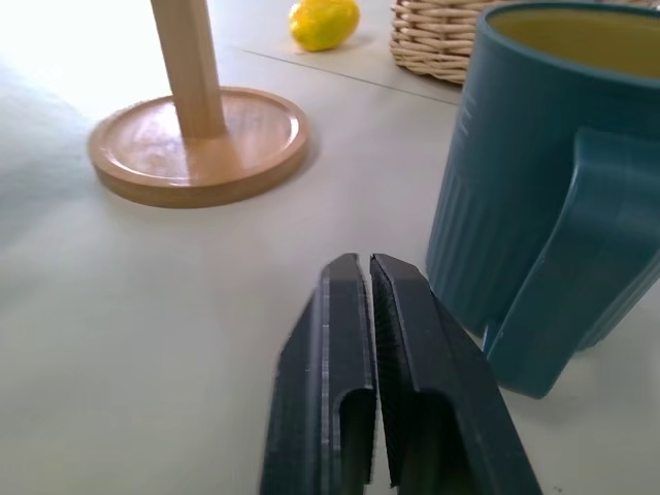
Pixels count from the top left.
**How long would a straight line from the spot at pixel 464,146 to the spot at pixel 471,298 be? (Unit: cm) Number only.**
5.2

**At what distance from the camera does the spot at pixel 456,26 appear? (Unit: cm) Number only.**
29.0

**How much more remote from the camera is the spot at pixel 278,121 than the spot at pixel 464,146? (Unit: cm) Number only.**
13.1

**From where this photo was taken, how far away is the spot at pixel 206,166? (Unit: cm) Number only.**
21.7

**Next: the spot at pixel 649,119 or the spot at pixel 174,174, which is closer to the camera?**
spot at pixel 649,119

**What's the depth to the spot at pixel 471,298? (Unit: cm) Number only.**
14.1

